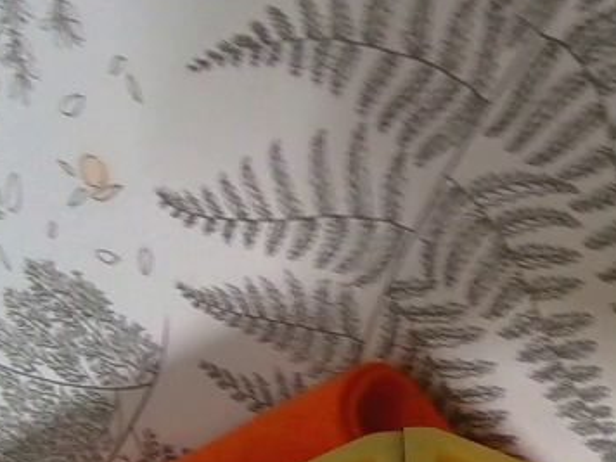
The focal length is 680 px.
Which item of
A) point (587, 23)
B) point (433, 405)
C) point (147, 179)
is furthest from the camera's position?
point (147, 179)

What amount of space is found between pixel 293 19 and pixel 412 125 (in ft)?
0.084

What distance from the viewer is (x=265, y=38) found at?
0.110 meters

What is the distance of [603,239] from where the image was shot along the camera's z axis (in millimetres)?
88

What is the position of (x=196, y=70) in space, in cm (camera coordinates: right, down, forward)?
(-1.9, -2.8, 12.1)

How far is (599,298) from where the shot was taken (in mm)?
91

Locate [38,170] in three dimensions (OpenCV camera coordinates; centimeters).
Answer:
(-6.0, -1.4, 15.9)

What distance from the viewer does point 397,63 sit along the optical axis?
0.098 m

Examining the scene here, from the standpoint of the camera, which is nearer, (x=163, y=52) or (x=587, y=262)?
(x=587, y=262)

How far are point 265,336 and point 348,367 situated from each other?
0.019 meters

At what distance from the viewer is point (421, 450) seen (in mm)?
82

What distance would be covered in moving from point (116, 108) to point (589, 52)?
92 mm

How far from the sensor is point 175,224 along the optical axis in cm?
13.8

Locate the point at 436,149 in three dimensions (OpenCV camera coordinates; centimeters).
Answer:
(1.9, -1.2, 9.9)

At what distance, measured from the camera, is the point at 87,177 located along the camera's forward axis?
0.150 meters

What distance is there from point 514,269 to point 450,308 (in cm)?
1.4

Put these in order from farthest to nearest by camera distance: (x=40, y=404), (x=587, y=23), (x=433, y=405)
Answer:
(x=40, y=404)
(x=433, y=405)
(x=587, y=23)

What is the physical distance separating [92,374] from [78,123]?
6.5 centimetres

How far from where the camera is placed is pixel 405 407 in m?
0.114

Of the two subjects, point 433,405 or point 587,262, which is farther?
point 433,405

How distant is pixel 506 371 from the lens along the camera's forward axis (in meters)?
0.104

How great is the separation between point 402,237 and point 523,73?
3.3 cm
